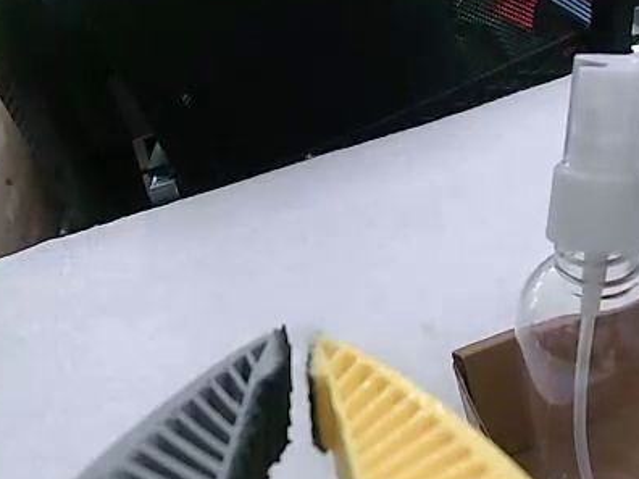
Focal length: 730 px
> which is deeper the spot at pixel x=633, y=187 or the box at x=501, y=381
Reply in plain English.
It would be the box at x=501, y=381.
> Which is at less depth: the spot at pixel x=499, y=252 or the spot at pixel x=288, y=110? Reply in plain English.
Looks like the spot at pixel x=499, y=252.
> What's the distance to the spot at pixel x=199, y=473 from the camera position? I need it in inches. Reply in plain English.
It's 3.9 in away.
